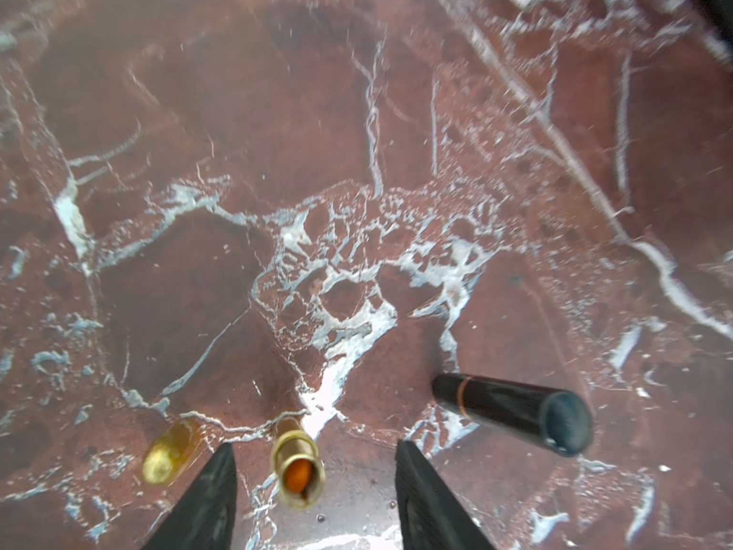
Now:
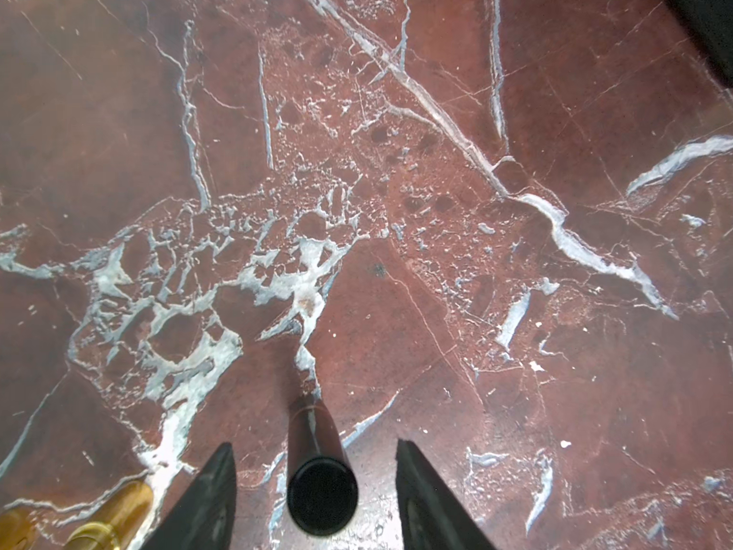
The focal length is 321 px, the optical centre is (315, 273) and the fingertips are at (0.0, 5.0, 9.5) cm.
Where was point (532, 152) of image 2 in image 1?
[648, 209]
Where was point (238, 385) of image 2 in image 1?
[390, 352]
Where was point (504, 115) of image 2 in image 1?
[626, 173]
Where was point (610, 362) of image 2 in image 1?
[706, 403]
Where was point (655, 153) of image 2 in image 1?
out of view
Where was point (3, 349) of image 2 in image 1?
[197, 277]
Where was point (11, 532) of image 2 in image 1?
[188, 439]
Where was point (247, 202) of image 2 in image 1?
[412, 198]
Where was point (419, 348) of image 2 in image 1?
[545, 355]
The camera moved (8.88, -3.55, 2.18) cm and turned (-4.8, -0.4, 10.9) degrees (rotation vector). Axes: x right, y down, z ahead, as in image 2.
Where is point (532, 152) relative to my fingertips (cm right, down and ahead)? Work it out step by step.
Same point in image 1: (648, 209)
Lens distortion: small
Corrected for the turn = (648, 209) rotated by (4.8, 0.4, -10.9) degrees = (641, 115)
Disparity in x = 641 - 532 = 109 px
Pixels from centre = 641 - 315 = 326 px
Depth = (focal length * move right - pixels from centre * move ahead) / disparity = (321 * 8.88 - 326 * 2.18) / 109 = (2850.48 - 710.68) / 109 = 2139.8 / 109 = 19.6 cm
Right of the camera ~ 13.3 cm
Down from the camera ~ -6.9 cm
From the fingertips = (right, down, depth) - fingertips = (13.3, -6.9, 19.6) - (0.0, 5.0, 9.5) = (13.3, -11.9, 10.1) cm
Is that point where the fingertips would close? no
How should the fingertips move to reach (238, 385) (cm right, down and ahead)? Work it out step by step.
Same point in image 1: (390, 352)
Lens distortion: small
Corrected for the turn = (390, 352) rotated by (4.8, 0.4, -10.9) degrees = (402, 309)
Disparity in x = 402 - 238 = 164 px
Pixels from centre = 402 - 315 = 87 px
Depth = (focal length * move right - pixels from centre * move ahead) / disparity = (321 * 8.88 - 87 * 2.18) / 164 = (2850.48 - 189.66) / 164 = 2660.82 / 164 = 16.2 cm
Right of the camera ~ -3.9 cm
Down from the camera ~ 5.3 cm
From the fingertips = (right, down, depth) - fingertips = (-3.9, 5.3, 16.2) - (0.0, 5.0, 9.5) = (-3.9, 0.3, 6.7) cm
Is that point where the fingertips would close? no
